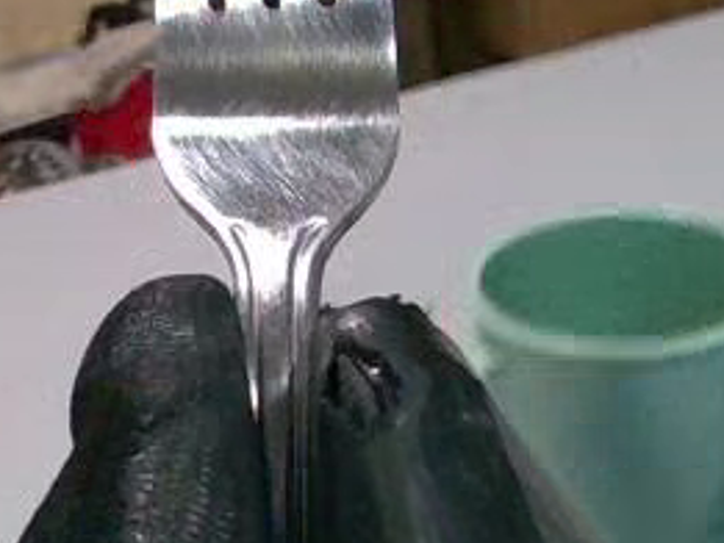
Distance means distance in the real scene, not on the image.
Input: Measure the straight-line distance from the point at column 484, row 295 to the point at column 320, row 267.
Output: 24.1 centimetres
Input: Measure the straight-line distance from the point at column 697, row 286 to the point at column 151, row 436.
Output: 28.9 centimetres
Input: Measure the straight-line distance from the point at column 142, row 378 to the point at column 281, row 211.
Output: 3.2 centimetres
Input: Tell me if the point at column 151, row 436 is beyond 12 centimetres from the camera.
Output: no
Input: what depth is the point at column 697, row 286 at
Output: 34.0 centimetres
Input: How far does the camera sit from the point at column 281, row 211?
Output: 10.6 centimetres
